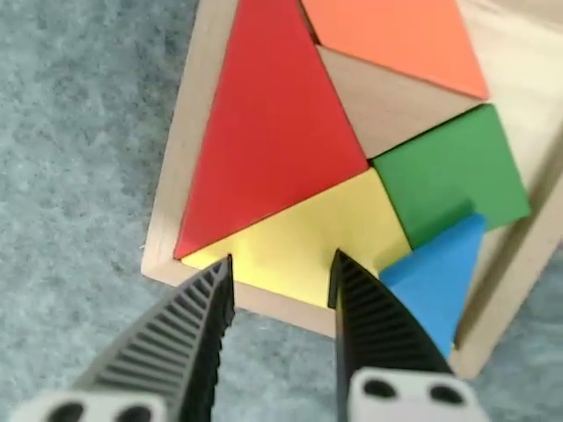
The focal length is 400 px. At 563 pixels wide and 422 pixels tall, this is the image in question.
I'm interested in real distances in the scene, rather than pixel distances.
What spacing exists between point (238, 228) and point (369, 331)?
53mm

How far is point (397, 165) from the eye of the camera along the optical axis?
0.384 feet

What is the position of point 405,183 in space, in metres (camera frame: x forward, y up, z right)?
(0.119, 0.008, 0.037)

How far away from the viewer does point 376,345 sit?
0.290 feet

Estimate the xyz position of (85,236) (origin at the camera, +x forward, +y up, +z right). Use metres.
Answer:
(0.143, -0.009, -0.070)

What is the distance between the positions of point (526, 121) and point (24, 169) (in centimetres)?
16.2

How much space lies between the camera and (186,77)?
11.4cm

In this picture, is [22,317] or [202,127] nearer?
[202,127]

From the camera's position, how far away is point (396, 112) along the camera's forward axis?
11.3 cm

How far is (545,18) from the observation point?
10.8 centimetres

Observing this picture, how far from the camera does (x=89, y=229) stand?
0.466ft

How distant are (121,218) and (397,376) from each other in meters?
0.105

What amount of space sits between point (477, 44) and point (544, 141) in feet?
0.119

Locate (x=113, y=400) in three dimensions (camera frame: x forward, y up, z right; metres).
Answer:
(0.071, -0.034, -0.030)

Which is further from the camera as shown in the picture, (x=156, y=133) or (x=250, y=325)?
(x=250, y=325)

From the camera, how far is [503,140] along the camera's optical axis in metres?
0.113

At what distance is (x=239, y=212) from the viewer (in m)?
0.126

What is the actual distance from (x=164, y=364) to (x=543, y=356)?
138 millimetres

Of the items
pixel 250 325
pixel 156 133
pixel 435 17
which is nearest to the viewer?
pixel 435 17

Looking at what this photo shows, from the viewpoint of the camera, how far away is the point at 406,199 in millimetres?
120

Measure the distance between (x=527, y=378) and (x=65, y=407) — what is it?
15.6 centimetres

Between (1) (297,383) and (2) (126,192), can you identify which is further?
(1) (297,383)

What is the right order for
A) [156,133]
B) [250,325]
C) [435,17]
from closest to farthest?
[435,17] < [156,133] < [250,325]
